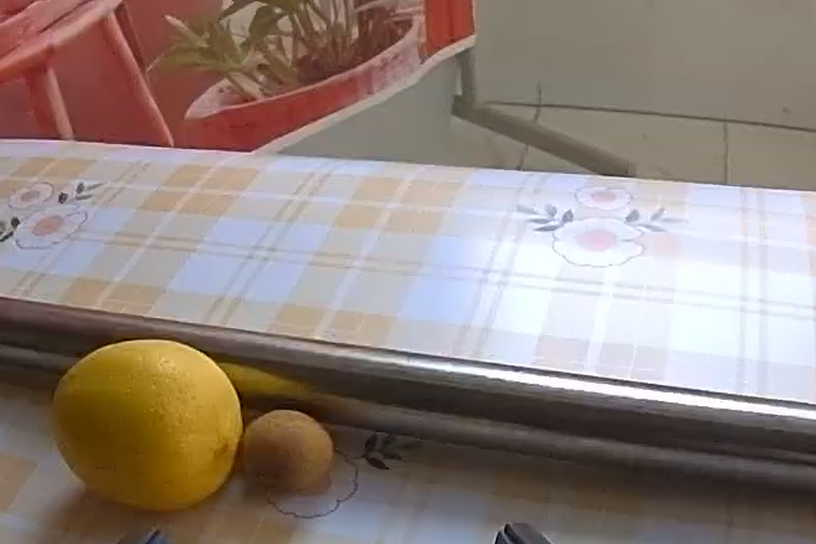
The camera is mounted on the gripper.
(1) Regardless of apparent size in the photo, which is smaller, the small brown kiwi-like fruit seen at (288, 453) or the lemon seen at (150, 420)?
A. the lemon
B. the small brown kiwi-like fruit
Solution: B
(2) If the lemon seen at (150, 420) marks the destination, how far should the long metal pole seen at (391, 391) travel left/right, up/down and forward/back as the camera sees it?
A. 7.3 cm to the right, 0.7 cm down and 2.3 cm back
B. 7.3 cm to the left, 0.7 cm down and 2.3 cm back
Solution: B
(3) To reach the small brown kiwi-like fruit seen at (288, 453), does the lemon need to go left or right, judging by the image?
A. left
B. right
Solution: B
